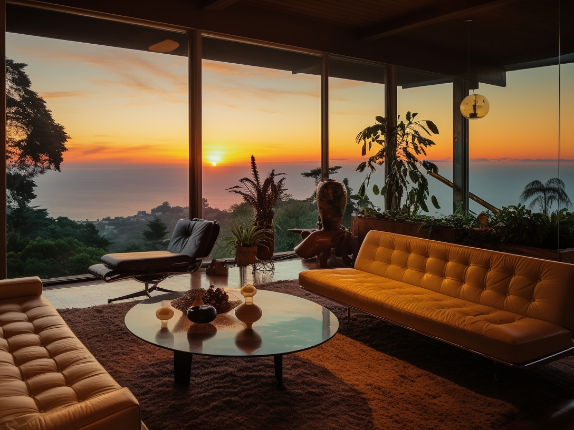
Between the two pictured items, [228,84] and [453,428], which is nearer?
[453,428]

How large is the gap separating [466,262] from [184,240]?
9.15 ft

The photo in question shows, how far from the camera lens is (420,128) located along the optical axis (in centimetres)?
735

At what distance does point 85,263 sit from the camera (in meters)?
5.49

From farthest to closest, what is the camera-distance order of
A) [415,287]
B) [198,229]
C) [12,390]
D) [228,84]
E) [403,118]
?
[403,118], [228,84], [198,229], [415,287], [12,390]

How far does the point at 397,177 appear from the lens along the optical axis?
24.4ft

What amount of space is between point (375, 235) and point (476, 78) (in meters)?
2.81

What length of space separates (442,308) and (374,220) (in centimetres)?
337

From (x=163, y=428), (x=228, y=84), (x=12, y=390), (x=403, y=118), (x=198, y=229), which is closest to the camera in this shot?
(x=12, y=390)

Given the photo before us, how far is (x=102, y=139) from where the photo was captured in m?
5.62

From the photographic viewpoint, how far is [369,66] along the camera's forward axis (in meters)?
7.86

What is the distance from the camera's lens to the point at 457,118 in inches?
255

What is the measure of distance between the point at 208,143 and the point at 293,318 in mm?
3865

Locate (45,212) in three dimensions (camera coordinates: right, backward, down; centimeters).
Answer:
(-264, -518, -3)

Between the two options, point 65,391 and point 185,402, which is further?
point 185,402

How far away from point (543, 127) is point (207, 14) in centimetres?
402

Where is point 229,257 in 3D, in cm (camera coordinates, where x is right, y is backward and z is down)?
(-80, -677, 60)

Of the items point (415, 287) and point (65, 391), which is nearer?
point (65, 391)

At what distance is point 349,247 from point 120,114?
3.31 metres

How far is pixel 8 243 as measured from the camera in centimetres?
492

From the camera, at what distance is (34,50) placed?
16.5ft

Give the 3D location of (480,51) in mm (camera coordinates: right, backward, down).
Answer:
(2276, -6001, -1939)

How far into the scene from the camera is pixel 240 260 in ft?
19.9
